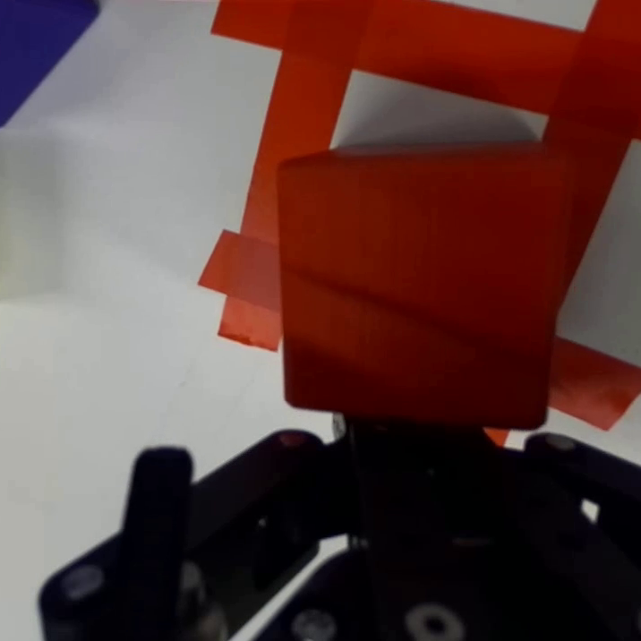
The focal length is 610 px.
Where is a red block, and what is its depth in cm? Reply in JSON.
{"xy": [426, 226], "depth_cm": 10.5}
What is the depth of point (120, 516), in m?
0.215
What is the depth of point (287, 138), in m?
0.157
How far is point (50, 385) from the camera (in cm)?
20.6
